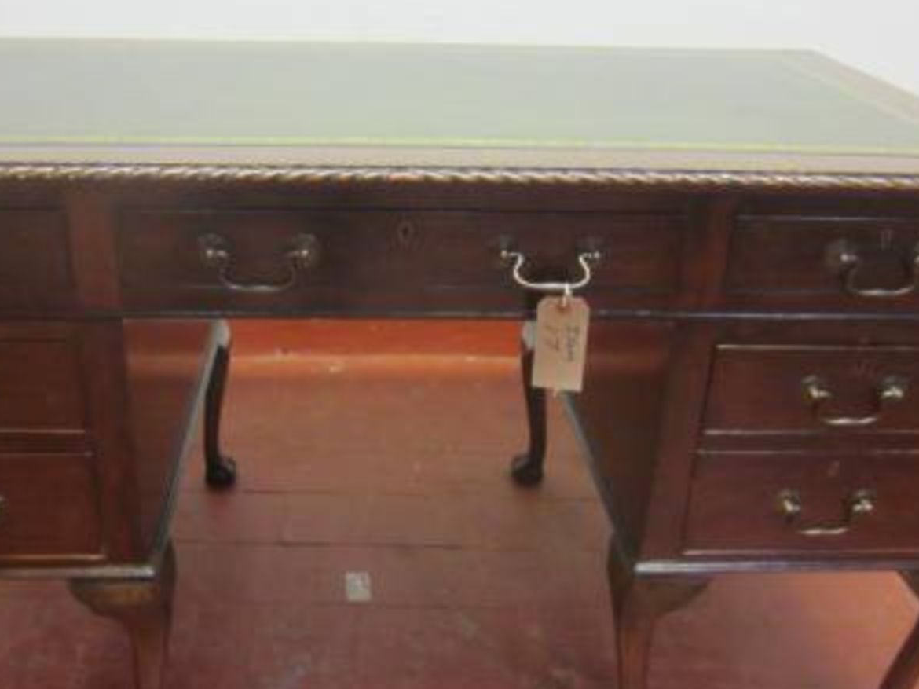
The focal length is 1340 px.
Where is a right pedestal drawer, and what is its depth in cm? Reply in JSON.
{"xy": [822, 505], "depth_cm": 150.5}
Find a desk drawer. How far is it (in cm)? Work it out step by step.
Position in the image: (382, 256)
Opposite edges: (120, 260), (681, 256)
Size in pixels = sqrt((681 - 120)^2 + (260 - 256)^2) = 561 px
Physical size: about 57.2 cm
Depth = focal length * physical size / size in pixels = 1340 * 57.2 / 561 = 136.6 cm
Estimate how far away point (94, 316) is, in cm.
138.1
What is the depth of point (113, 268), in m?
1.358
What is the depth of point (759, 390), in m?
1.439
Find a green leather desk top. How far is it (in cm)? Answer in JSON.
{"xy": [363, 114], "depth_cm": 149.3}
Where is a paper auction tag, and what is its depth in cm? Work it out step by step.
Position in the image: (560, 343)
Opposite edges: (556, 389), (566, 295)
Size in pixels = sqrt((566 - 556)^2 + (389 - 295)^2) = 95 px
Physical size: about 9.7 cm
Depth = focal length * physical size / size in pixels = 1340 * 9.7 / 95 = 136.8 cm
